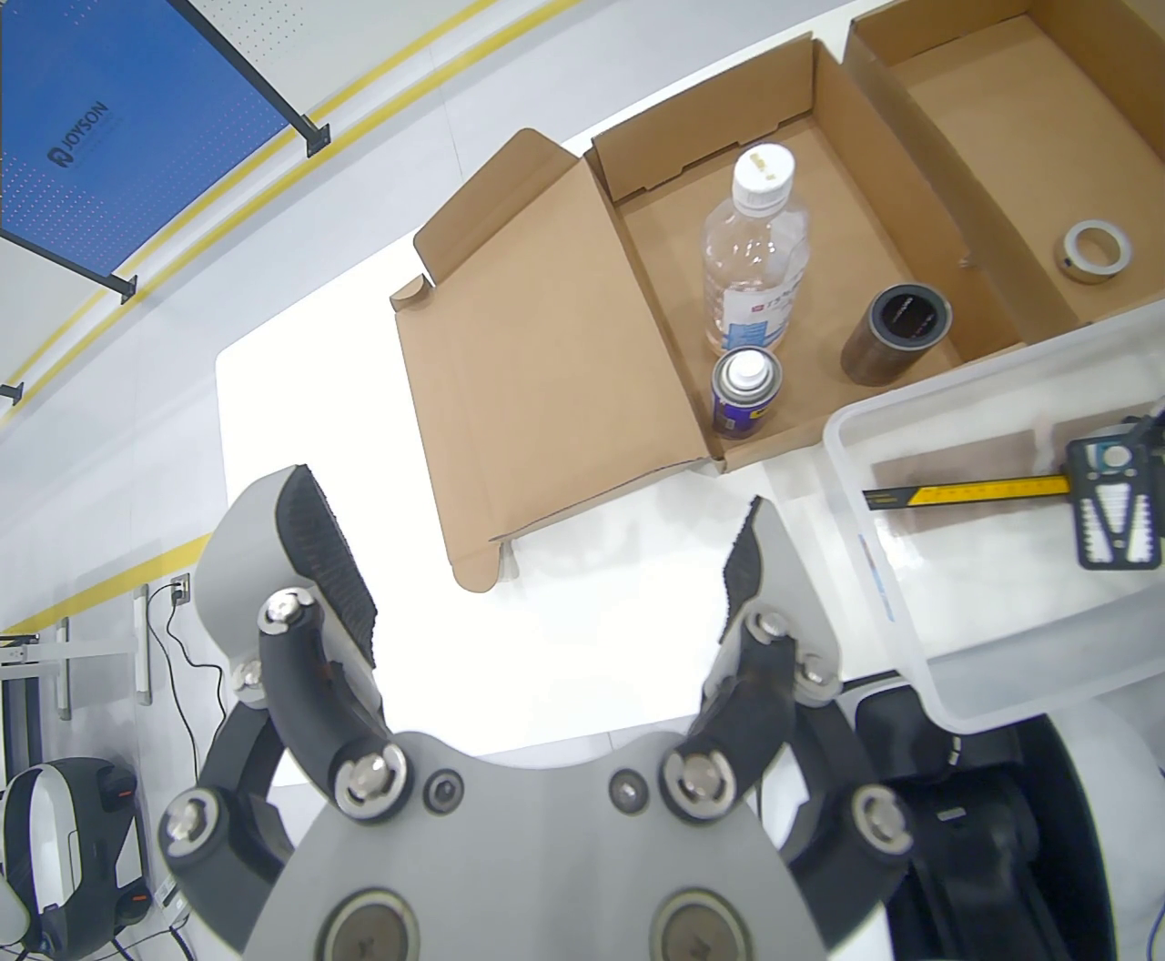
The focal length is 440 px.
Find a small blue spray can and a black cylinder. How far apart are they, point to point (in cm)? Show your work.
Small blue spray can: at (746, 391), depth ≈ 28.3 cm
Black cylinder: at (898, 331), depth ≈ 30.4 cm
Difference across the image ≈ 13.4 cm
Depth difference = 30.4 - 28.3 = 2.1 cm
Total distance = √(difference across the image² + depth difference²) = √(13.4² + 2.1²) = 13.6 cm
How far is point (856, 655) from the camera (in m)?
0.327
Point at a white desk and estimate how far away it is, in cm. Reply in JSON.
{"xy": [300, 365], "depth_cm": 56.3}
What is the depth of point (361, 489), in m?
0.502
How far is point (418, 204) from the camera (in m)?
1.630
